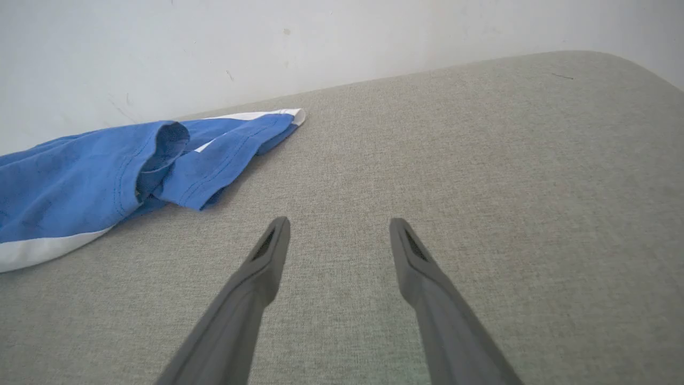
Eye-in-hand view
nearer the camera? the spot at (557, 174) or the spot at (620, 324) The spot at (620, 324)
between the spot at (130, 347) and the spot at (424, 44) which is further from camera The spot at (424, 44)
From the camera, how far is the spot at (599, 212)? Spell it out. Six inches
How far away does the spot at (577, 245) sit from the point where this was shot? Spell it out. Six inches
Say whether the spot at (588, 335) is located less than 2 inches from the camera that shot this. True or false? False
